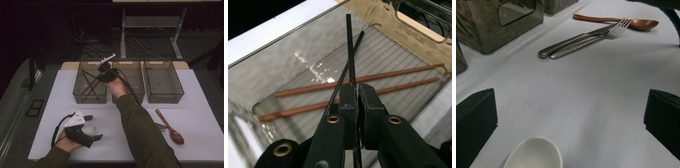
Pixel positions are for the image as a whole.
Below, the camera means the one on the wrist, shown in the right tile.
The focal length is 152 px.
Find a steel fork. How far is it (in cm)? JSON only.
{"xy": [594, 38], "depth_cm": 27.6}
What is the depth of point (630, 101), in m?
0.187
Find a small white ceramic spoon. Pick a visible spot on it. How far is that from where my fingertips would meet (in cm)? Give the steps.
Where the fingertips would meet: pixel (570, 92), depth: about 11.2 cm
Small white ceramic spoon: pixel (534, 154), depth: about 13.1 cm
Ahead = object depth - fingertip depth = 13.1 - 11.2 = 1.9 cm
Right of the fingertips: about -2.9 cm
Down from the fingertips: about 5.5 cm
Total distance = sqrt(ahead^2 + right^2 + down^2) = sqrt(1.9^2 + (-2.9)^2 + 5.5^2) = 6.5 cm
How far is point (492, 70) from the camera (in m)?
0.199
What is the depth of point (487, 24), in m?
0.195
